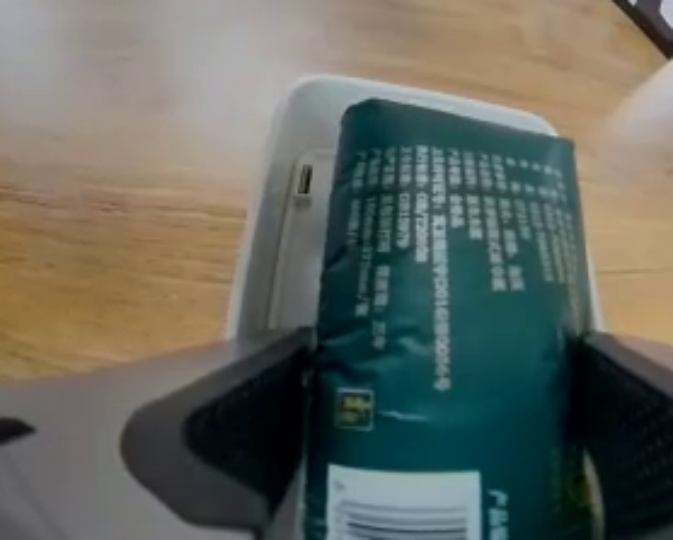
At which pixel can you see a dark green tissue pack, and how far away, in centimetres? (441, 311), 7.8 cm
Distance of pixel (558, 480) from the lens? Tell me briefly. Roughly 7.1 cm.
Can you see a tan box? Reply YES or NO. NO
